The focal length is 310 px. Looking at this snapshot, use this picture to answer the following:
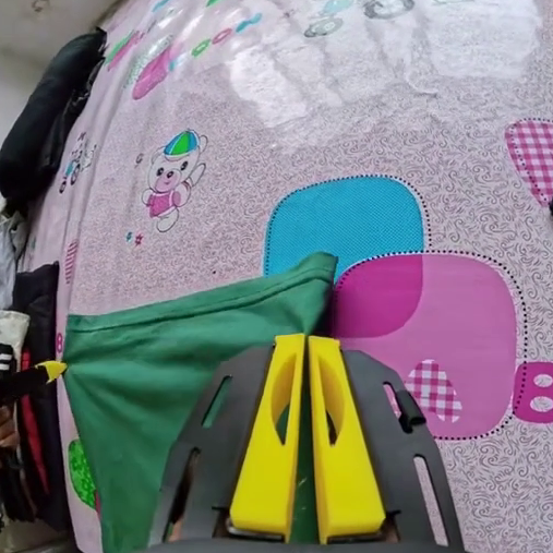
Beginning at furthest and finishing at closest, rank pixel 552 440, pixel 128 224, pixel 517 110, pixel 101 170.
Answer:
pixel 101 170, pixel 128 224, pixel 517 110, pixel 552 440

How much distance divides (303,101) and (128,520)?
1.949ft

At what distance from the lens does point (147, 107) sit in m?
0.544

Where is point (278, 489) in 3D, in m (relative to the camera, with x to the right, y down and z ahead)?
(0.000, 0.046, 0.057)

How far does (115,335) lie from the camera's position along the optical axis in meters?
0.404

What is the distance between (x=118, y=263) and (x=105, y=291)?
2.16 inches

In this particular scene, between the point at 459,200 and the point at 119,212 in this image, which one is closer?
the point at 459,200

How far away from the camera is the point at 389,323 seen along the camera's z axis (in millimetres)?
230

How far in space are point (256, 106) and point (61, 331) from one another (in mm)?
579

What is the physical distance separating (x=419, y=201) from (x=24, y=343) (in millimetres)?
839

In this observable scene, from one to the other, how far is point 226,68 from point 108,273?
1.225 feet

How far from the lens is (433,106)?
0.813 ft

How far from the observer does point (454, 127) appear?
234 millimetres

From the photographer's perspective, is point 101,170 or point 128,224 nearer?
point 128,224

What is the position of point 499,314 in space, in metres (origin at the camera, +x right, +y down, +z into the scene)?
(0.162, 0.021, 0.188)

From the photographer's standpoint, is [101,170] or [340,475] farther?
[101,170]

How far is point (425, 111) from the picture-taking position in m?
0.250

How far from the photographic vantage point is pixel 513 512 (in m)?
0.140

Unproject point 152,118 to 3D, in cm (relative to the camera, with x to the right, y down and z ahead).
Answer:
(-22.9, -29.8, 51.8)

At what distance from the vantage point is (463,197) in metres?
0.220

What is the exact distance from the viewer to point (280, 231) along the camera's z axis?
30.5 cm

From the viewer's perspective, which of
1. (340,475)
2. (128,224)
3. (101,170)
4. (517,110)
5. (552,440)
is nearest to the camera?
(340,475)

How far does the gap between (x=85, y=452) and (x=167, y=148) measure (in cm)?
50.5
